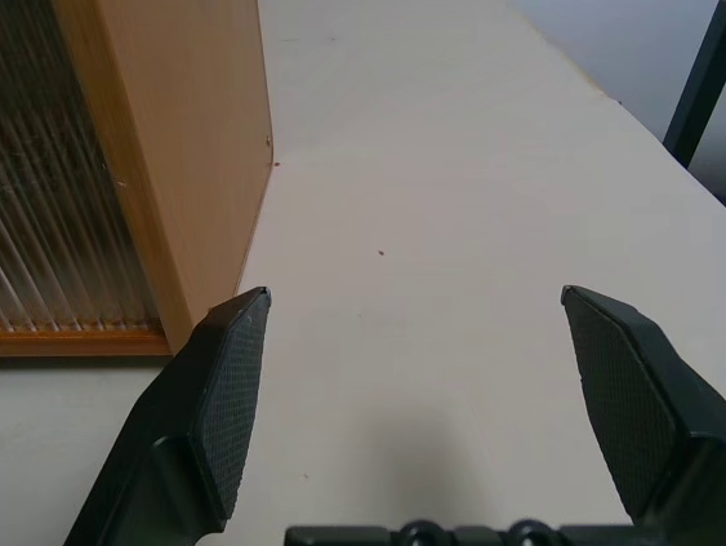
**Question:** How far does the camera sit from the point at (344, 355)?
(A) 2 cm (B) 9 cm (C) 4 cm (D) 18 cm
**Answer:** (D)

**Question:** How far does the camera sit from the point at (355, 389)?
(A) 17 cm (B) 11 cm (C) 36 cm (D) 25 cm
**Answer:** (A)

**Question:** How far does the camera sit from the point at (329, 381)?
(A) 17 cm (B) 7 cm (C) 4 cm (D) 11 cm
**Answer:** (A)

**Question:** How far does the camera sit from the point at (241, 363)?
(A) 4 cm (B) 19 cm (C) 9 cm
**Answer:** (C)

